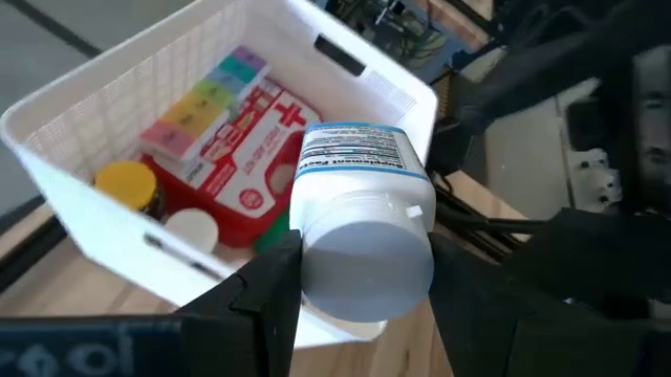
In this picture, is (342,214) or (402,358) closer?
(342,214)

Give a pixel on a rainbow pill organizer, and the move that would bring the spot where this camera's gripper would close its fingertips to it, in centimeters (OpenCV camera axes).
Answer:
(204, 100), offset (-17.5, -13.3, 31.3)

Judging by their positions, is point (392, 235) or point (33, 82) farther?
point (33, 82)

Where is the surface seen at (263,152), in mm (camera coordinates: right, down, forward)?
(-98, -52, 453)

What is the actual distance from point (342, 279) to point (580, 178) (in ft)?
12.712

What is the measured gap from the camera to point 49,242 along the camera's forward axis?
36.5 centimetres

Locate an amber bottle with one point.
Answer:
(125,187)

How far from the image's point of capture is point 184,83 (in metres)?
0.402

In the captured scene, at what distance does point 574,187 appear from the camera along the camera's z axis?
9.957 feet

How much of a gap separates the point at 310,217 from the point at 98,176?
280mm

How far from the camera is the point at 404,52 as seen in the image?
252.2 cm

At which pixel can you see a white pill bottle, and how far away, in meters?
[351,157], 0.116 meters

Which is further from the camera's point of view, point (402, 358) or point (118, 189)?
point (402, 358)

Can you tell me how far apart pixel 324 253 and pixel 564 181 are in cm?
357.0

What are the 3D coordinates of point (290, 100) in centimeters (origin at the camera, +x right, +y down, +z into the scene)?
(-7.2, -14.2, 52.8)

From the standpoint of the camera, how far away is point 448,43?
1.438 m

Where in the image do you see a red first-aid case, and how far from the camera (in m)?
[252,147], 0.447 m

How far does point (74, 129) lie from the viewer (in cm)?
27.0

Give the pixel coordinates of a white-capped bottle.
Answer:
(189, 230)

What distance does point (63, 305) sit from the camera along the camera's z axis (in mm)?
349

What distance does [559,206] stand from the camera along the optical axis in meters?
2.737

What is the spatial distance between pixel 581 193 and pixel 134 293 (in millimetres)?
3616
